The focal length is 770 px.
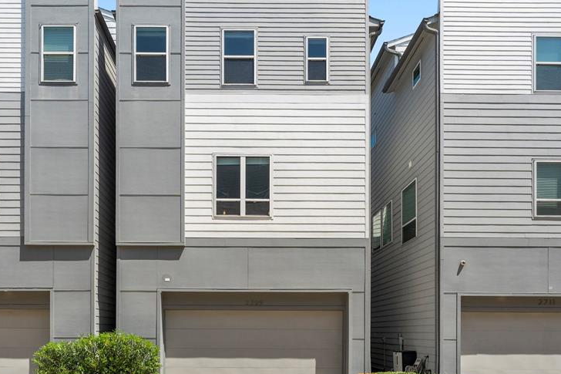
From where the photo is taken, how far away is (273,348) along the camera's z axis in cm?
1716

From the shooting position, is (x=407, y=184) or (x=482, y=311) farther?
(x=407, y=184)

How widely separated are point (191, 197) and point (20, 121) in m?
4.10

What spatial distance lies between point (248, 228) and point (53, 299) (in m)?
4.45

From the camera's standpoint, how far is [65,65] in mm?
16711

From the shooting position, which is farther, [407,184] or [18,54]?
[407,184]

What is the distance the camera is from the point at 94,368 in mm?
15281

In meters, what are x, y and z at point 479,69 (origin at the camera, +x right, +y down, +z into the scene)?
(4.34, -2.57, 17.01)

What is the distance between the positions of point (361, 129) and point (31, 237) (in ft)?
24.7

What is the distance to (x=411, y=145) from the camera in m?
19.5

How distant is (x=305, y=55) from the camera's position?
56.8 ft

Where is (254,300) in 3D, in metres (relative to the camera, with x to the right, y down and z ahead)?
(-0.58, 2.53, 17.19)

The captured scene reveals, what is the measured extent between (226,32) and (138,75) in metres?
2.18

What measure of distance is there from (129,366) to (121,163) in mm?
4358

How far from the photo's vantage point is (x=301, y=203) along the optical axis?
16987mm

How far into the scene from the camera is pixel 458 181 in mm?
16739

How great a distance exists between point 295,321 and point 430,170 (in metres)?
4.54

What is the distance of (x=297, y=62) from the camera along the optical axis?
682 inches

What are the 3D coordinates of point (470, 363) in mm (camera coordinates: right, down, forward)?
(4085, 3800, 16759)

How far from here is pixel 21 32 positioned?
1676 centimetres
